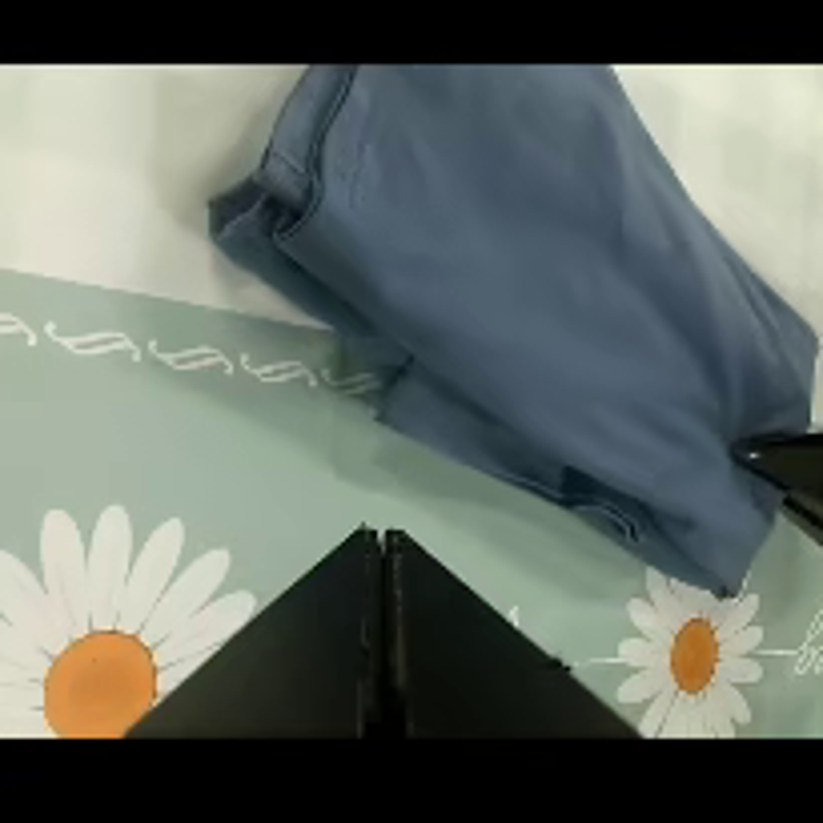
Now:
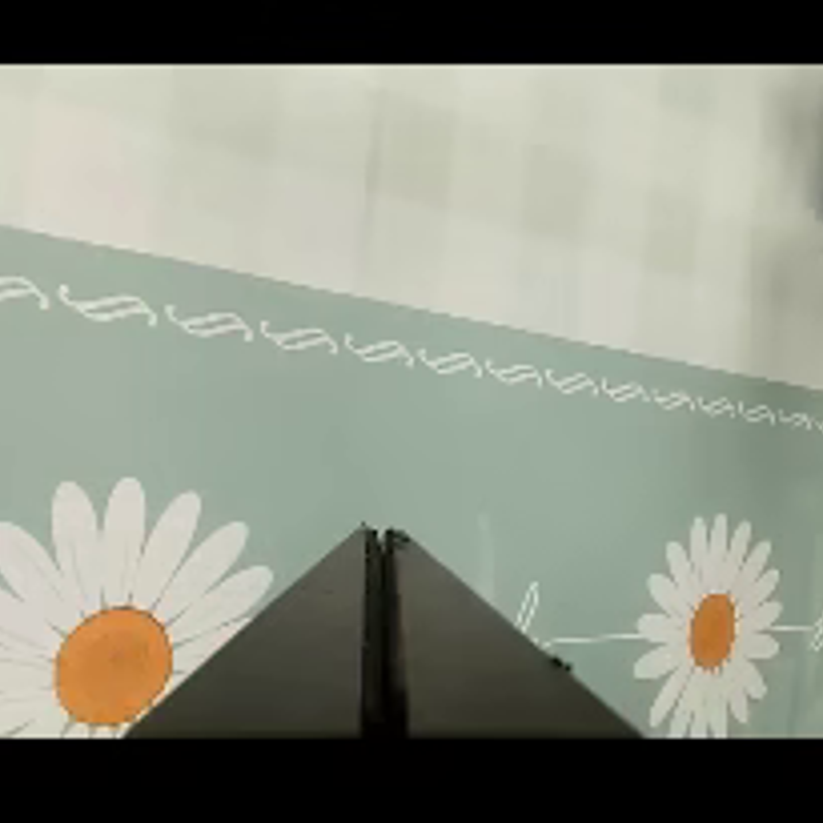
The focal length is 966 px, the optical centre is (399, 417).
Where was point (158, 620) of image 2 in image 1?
[144, 644]
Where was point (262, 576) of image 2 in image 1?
[246, 599]
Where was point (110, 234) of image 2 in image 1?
[96, 274]
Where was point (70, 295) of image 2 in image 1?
[57, 331]
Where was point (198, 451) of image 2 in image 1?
[182, 480]
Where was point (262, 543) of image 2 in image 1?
[245, 569]
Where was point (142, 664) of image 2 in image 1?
[128, 687]
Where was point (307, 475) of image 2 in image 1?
[288, 503]
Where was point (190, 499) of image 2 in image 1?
[174, 527]
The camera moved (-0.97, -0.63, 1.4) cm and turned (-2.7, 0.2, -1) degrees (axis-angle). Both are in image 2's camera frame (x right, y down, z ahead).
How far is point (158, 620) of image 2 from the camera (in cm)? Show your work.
Same point in image 1: (144, 644)
Lens distortion: small
Without the rotation = (144, 644) rotated by (2.7, -0.2, 1) degrees = (139, 592)
Shift in y = 592 − 620 = -28 px
Pixels from centre = 592 − 417 = 175 px
Depth = (focal length × move down − pixels from centre × move ahead) ÷ shift = (966 × (-0.63) − 175 × 1.4) ÷ (-28) = (-608.58 − 245) ÷ (-28) = -853.58 ÷ (-28) = 30.5 cm
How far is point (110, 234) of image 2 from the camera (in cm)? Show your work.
Same point in image 1: (96, 274)
Lens distortion: small
Without the rotation = (96, 274) rotated by (2.7, -0.2, 1) degrees = (93, 222)
Shift in x = 93 − 110 = -17 px
Pixels from centre = 93 − 399 = -306 px
Depth = (focal length × move right − pixels from centre × move ahead) ÷ shift = (966 × (-0.97) − (-306) × 1.4) ÷ (-17) = (-937.02 − (-428.4)) ÷ (-17) = -508.62 ÷ (-17) = 29.9 cm
